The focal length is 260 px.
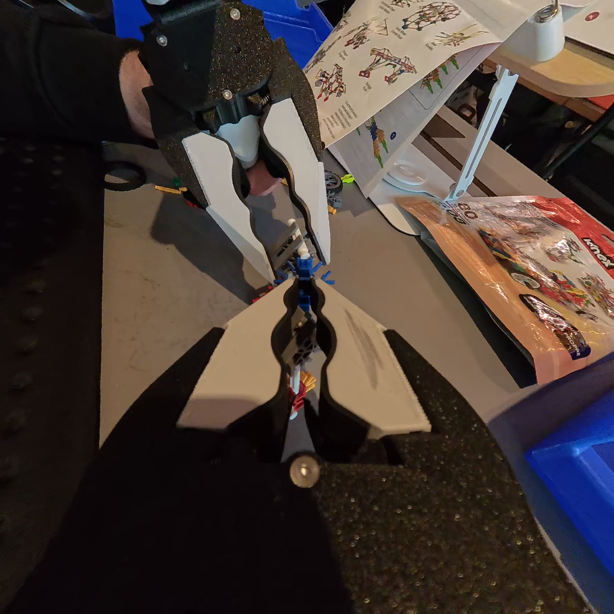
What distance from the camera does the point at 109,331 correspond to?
7.20 inches

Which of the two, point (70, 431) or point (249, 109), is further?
point (249, 109)

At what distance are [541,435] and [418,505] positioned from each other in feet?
0.743

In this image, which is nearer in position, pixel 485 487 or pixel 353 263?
pixel 485 487

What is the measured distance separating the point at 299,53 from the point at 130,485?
1.711 feet

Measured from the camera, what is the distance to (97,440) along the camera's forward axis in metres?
0.147

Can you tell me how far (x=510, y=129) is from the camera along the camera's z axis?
5.037ft

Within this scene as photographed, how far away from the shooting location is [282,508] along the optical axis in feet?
0.152

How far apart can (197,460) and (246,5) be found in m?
0.225

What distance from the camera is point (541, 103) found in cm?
137.8

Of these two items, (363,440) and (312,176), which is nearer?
(363,440)

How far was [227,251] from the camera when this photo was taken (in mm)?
244

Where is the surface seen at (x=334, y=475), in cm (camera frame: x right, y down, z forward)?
(0.5, 3.3, 5.1)

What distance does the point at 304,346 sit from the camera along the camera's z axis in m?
0.145

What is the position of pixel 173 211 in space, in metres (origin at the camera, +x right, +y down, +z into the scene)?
(-0.135, -0.097, 0.261)

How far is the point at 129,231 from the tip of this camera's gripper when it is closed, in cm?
19.2

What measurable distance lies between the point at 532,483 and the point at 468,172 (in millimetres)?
317

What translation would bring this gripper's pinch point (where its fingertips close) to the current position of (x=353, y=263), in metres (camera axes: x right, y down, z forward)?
(0.047, -0.030, 0.113)

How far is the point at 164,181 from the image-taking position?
284mm

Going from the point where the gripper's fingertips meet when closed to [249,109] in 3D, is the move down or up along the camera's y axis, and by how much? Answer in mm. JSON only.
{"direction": "up", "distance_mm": 110}

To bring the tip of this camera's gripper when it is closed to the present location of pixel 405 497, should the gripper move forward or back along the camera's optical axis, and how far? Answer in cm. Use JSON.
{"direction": "back", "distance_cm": 10.5}

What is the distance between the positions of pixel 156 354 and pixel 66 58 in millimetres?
255

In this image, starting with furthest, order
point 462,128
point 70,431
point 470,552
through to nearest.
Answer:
point 462,128 → point 70,431 → point 470,552

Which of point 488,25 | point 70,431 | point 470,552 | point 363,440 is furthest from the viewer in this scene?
point 488,25

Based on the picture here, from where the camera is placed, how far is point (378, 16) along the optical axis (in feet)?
0.753

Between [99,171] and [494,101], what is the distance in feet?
1.282

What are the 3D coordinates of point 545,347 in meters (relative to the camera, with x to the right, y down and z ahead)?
(0.198, 0.034, 0.214)
